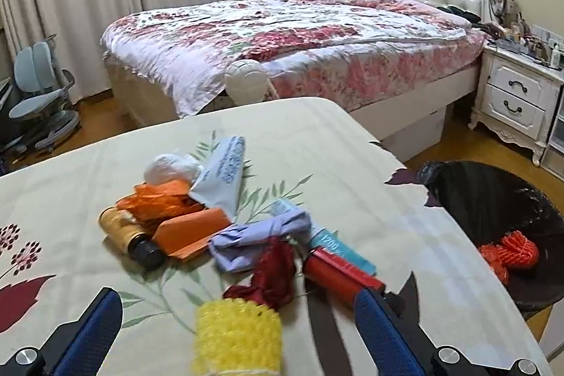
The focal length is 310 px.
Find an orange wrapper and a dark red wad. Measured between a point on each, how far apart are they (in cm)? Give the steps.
Orange wrapper: at (188, 230), depth ~ 23.4 cm
Dark red wad: at (270, 274), depth ~ 18.5 cm
Difference in the image plane ~ 6.1 cm
Depth difference = 23.4 - 18.5 = 4.9 cm
Total distance = sqrt(difference in the image plane**2 + depth difference**2) = sqrt(6.1**2 + 4.9**2) = 7.8 cm
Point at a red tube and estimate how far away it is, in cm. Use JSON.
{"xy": [339, 274], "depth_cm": 18.3}
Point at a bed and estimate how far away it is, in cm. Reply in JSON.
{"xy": [290, 43], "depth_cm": 72.6}
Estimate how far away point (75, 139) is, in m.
2.08
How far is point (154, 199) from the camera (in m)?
0.23
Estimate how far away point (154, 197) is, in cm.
23.3
